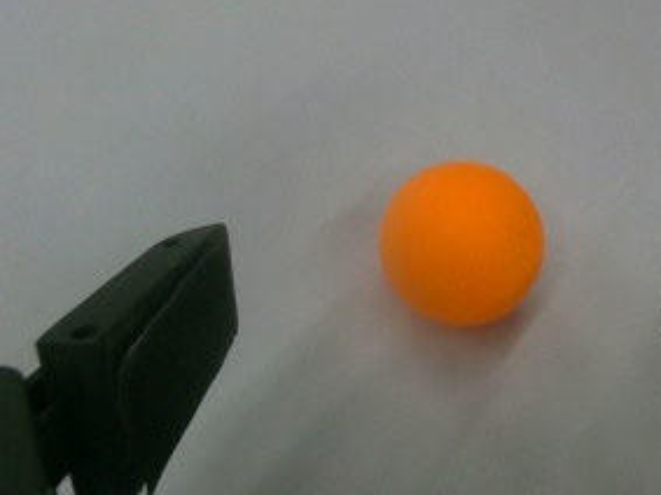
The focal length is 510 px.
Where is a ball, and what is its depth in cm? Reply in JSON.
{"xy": [463, 241], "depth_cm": 11.0}
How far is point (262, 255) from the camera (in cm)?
14.2
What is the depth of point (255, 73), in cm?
18.1
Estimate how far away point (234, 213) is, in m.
0.149
